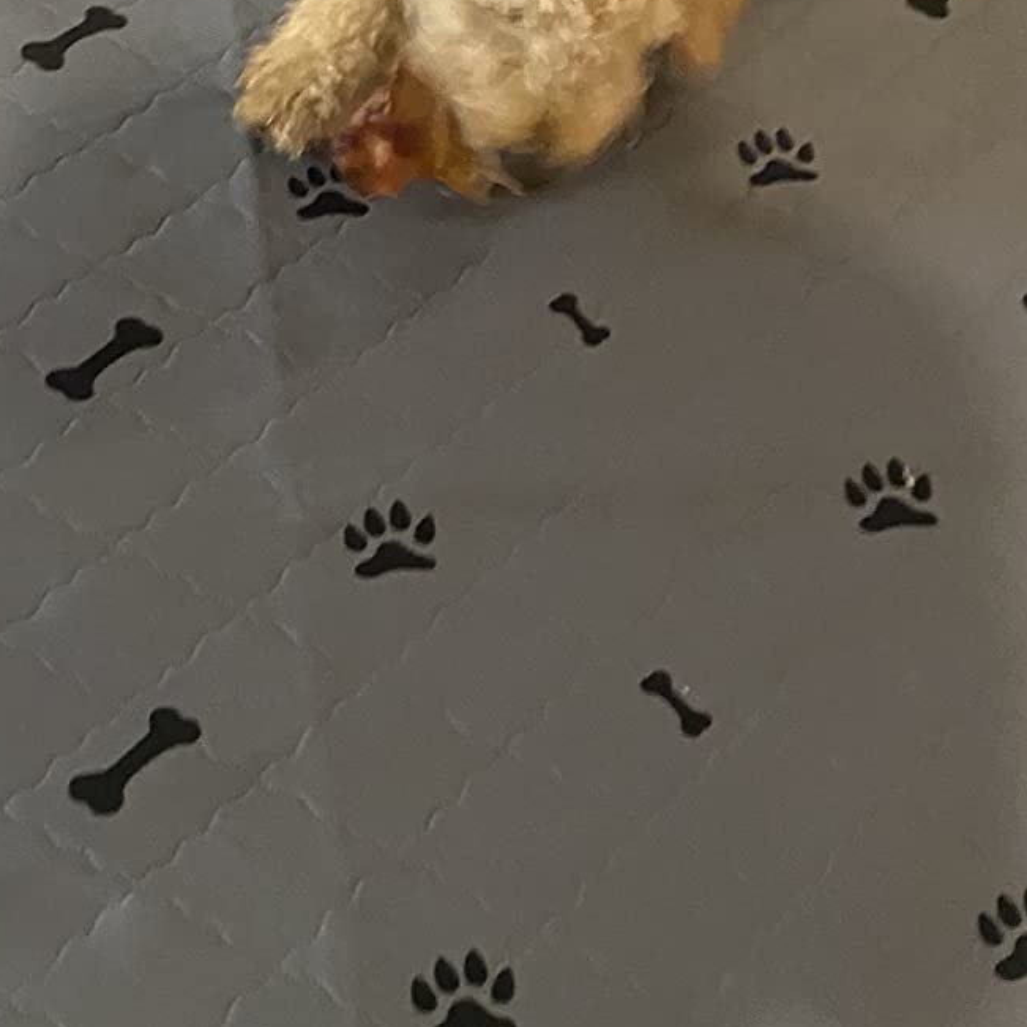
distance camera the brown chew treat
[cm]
147cm.
